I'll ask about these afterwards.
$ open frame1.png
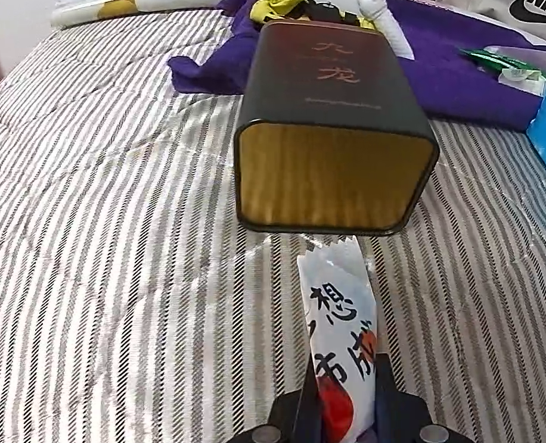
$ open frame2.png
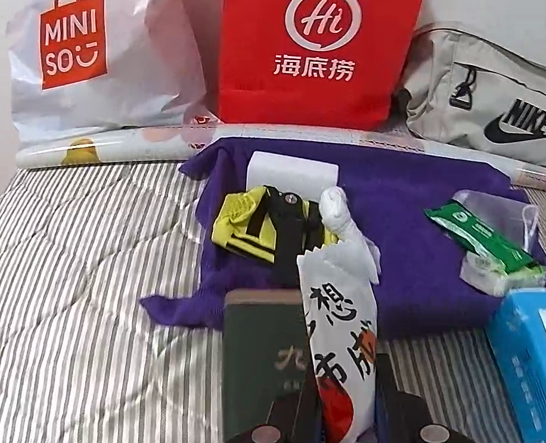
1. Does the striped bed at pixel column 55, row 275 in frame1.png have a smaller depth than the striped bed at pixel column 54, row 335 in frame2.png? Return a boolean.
True
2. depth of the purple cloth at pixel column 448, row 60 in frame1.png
319 mm
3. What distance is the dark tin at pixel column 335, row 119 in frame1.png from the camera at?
129 mm
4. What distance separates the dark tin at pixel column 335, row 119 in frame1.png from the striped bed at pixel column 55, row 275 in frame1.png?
147 mm
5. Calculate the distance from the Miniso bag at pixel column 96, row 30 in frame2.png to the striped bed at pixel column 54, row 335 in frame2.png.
284 mm
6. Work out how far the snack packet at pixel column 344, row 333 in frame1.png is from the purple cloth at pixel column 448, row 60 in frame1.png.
337 mm
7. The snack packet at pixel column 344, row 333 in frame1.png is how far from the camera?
96 mm
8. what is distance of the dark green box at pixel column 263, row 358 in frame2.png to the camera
189 mm
